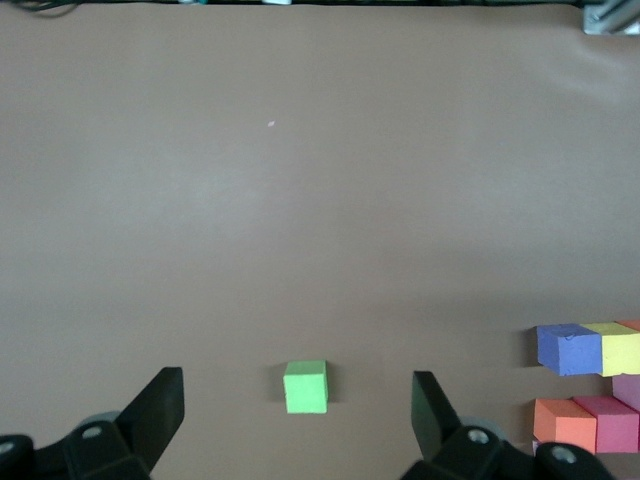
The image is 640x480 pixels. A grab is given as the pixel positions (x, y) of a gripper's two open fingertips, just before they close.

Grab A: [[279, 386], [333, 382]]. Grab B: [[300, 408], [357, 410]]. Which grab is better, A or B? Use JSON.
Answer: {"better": "A", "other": "finger_hits_object"}

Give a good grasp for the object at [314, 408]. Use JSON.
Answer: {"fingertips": [[281, 386], [332, 384]]}

